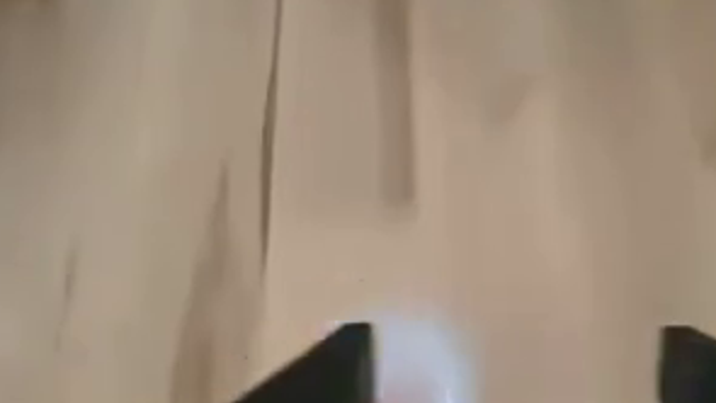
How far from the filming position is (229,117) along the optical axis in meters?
0.279

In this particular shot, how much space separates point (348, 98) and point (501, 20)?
0.065m

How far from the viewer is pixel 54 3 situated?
1.032 ft

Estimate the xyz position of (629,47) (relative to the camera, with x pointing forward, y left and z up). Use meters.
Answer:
(0.277, -0.099, 0.056)

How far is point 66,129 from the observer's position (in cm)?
28.4

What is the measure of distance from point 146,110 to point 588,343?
16.9 centimetres

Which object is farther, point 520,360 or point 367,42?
point 367,42

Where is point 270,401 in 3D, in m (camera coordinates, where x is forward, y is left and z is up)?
(0.081, 0.009, -0.020)

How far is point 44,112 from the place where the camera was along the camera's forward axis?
288 millimetres

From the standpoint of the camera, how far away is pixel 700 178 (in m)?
0.248

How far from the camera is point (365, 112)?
10.81 inches

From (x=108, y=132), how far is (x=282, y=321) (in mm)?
96

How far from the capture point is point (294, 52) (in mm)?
291

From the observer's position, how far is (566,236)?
24.2 cm

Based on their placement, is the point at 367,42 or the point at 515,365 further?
the point at 367,42

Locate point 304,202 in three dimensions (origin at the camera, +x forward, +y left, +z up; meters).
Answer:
(0.259, 0.017, -0.001)

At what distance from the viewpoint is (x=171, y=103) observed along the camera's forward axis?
0.935ft

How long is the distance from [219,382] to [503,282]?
0.089 meters

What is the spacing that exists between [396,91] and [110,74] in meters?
0.104

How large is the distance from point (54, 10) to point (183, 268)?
0.414ft
